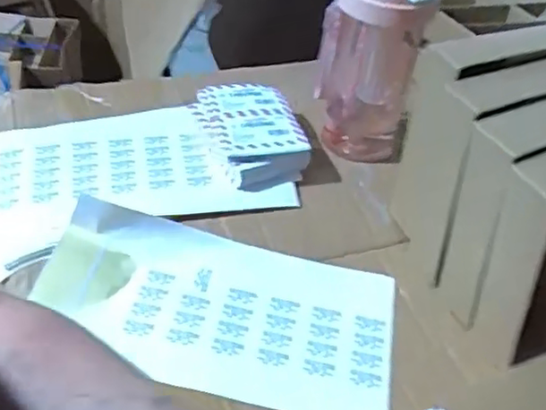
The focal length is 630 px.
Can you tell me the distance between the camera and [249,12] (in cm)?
139.7

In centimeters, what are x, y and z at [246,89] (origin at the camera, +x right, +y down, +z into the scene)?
(-2.6, -11.4, 61.7)

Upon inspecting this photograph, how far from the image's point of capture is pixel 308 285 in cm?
50.6

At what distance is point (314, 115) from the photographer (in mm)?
652

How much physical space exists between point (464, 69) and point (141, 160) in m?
0.294

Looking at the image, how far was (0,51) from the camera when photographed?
1.105 metres

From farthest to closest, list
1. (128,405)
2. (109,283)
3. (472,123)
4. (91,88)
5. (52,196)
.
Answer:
(91,88), (52,196), (109,283), (472,123), (128,405)

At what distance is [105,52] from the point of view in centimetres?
124.5

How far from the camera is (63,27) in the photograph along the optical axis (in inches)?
45.00

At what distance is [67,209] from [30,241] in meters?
0.039

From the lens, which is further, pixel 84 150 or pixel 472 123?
pixel 84 150

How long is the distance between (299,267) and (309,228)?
51 mm

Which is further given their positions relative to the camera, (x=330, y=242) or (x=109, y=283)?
(x=330, y=242)

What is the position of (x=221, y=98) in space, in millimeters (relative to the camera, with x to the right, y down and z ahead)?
(-50, -103, 611)

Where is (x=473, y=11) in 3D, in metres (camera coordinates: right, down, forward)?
(0.227, -0.220, 0.713)

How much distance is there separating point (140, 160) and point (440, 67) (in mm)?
278

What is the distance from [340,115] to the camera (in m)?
0.635

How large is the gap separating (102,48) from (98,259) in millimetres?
851

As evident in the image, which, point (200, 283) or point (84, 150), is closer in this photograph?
point (200, 283)

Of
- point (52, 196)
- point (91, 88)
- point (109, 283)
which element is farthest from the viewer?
point (91, 88)

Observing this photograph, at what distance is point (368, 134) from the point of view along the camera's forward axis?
62.1 cm

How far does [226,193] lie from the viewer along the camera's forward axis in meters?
0.560

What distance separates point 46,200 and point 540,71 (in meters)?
0.406
